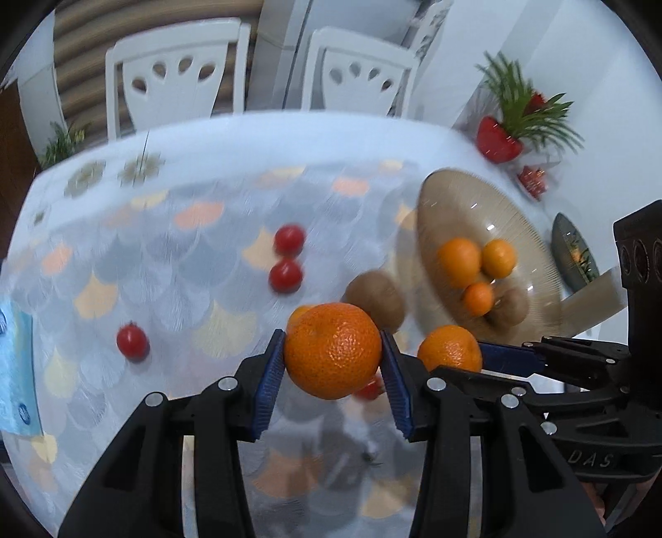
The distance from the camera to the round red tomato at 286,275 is 22.1cm.
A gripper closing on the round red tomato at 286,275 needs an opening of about 3.0cm.
